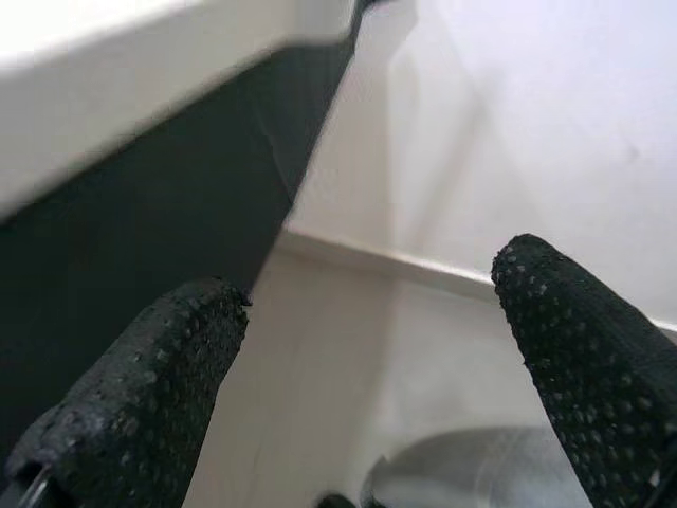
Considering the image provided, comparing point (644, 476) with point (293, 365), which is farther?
point (293, 365)

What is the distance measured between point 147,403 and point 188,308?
0.069ft

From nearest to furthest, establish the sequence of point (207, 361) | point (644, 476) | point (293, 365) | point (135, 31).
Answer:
1. point (644, 476)
2. point (207, 361)
3. point (135, 31)
4. point (293, 365)

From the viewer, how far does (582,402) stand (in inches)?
2.82

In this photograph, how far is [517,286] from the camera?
0.295 ft

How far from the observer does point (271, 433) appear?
781 millimetres

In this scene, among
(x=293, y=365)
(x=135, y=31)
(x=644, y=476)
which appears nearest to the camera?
(x=644, y=476)

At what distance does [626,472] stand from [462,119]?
2.327 feet

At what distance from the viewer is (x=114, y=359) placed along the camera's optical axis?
65 millimetres

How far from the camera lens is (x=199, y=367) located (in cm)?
7.8

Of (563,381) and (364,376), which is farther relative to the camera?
(364,376)

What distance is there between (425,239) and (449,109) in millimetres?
297

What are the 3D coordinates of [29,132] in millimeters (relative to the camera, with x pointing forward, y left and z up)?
(104, 77, 29)

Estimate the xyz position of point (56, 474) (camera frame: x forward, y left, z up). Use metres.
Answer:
(0.053, 0.036, -0.027)

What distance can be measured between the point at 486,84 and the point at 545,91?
3.48 inches

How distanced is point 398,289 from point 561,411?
885 mm

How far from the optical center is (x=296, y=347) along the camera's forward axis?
2.778 feet

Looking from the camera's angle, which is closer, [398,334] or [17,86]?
[17,86]

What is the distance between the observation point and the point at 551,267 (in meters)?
0.085

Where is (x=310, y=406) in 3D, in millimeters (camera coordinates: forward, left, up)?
(807, 65, -287)

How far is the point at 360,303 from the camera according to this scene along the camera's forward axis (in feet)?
3.013

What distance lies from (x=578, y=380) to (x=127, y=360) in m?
0.073

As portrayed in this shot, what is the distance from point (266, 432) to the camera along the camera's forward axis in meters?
0.781
